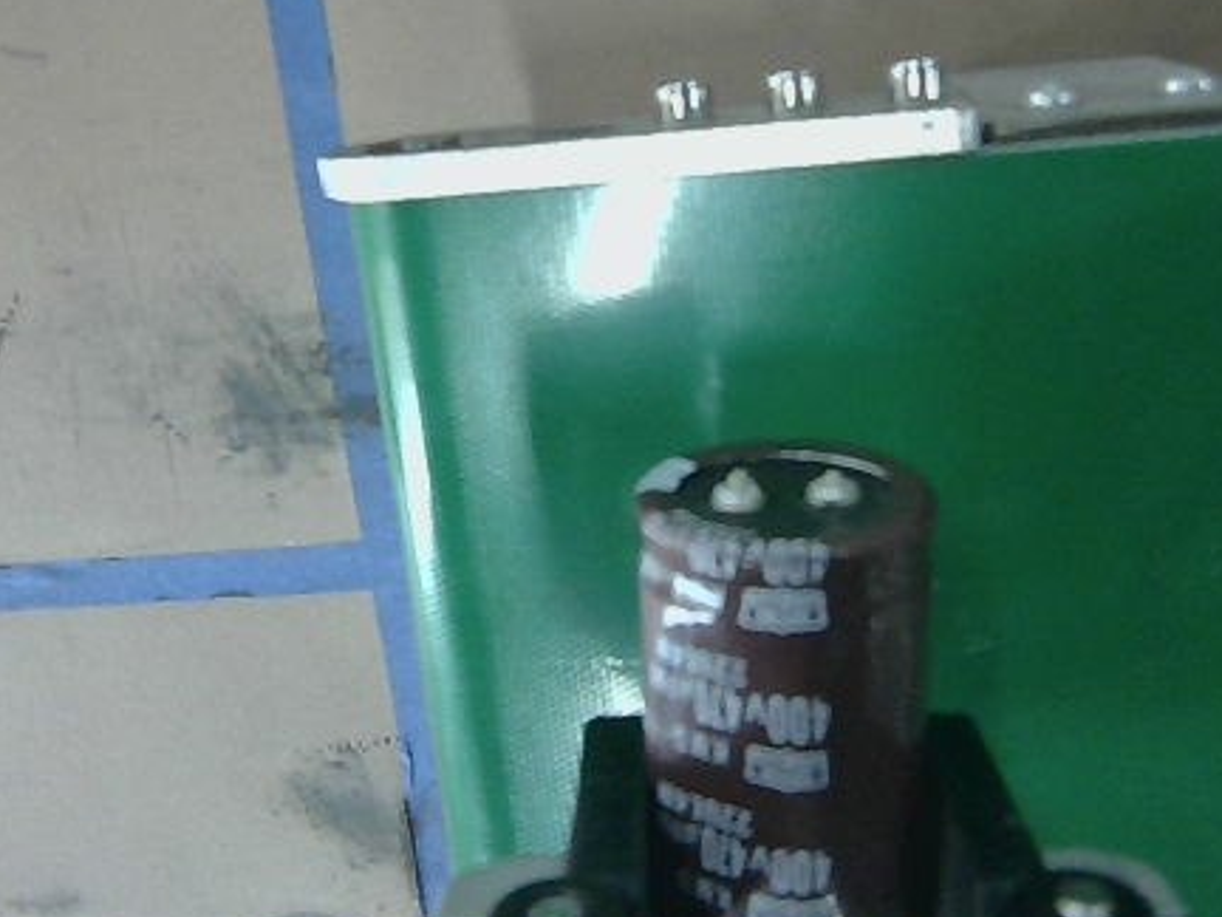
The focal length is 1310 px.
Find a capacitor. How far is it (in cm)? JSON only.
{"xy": [784, 575], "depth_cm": 11.9}
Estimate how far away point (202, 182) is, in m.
0.240
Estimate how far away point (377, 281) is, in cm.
16.9
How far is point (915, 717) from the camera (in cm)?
13.1
